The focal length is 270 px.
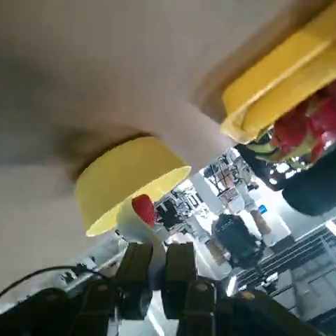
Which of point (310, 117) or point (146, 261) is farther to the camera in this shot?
point (310, 117)

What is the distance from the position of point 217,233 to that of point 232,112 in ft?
6.761

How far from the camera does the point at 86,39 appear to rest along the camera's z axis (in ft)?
0.393

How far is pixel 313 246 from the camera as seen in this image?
19.843 ft

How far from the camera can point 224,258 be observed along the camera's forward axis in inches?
87.20

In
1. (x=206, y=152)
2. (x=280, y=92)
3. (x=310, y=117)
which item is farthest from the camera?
(x=206, y=152)

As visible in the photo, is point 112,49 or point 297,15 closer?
point 112,49

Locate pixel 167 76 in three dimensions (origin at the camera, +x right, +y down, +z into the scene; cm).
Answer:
(-0.1, -6.2, 18.6)

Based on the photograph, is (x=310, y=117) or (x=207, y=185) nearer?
(x=310, y=117)

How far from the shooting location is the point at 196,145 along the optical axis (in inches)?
16.21

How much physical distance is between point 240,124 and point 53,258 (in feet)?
1.461

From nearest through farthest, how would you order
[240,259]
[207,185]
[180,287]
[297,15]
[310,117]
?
[180,287] < [297,15] < [310,117] < [240,259] < [207,185]

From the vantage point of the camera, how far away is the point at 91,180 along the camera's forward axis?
0.746ft

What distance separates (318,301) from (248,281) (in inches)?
61.12

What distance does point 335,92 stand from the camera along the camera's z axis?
30.3 cm

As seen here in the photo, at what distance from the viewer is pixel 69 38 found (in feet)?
0.376

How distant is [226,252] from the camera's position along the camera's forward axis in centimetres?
220.9

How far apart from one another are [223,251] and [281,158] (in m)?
2.020

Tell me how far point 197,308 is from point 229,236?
84.56 inches

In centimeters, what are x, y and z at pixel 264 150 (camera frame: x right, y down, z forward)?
(13.5, -2.5, 37.1)

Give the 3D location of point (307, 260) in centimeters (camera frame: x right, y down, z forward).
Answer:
(320.4, 214.1, 605.6)

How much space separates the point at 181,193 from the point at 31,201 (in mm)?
5622

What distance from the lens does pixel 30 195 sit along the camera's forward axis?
0.227 meters
